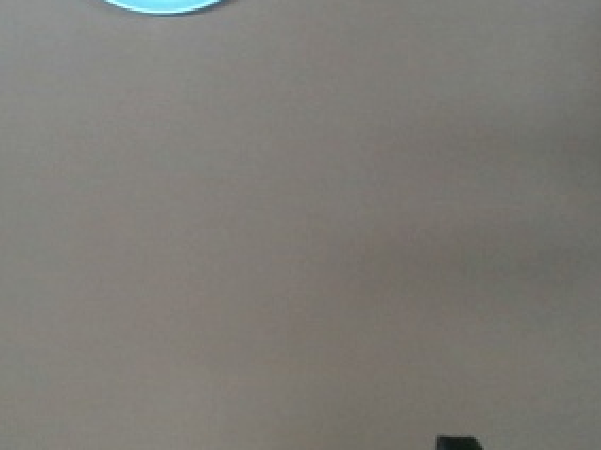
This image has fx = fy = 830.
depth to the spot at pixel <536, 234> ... 624 mm.
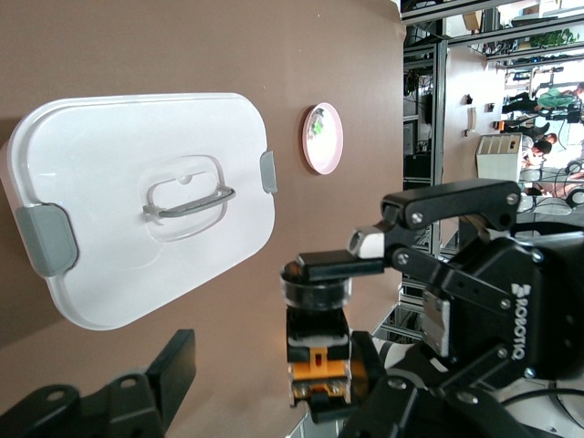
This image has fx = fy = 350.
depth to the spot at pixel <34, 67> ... 417 mm.
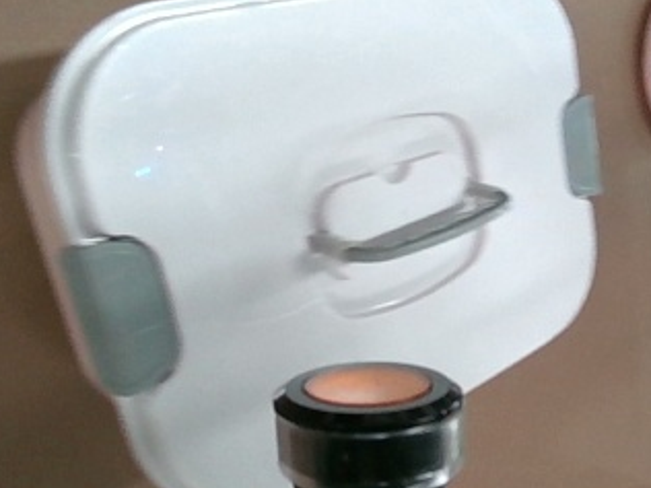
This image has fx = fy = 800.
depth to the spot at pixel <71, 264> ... 331 mm.
